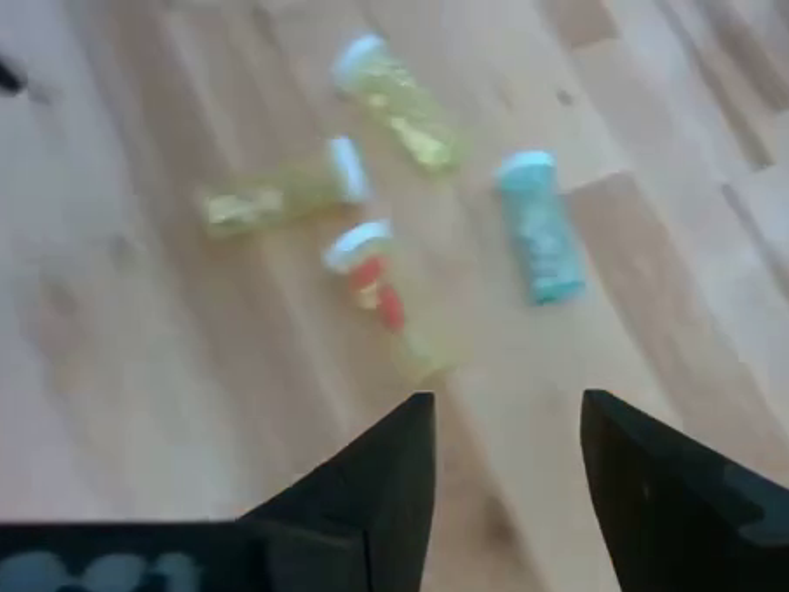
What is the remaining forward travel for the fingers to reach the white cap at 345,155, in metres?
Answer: ~0.131 metres.
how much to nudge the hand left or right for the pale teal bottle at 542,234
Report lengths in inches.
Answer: Right: 0.9 inches.
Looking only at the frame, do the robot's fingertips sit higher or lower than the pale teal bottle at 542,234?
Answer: Lower.
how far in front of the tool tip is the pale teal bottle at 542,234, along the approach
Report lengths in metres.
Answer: ~0.146 metres.
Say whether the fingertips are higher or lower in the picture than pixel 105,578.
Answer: Higher.
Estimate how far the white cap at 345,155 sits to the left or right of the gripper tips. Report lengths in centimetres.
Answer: Left: 5.7 centimetres.
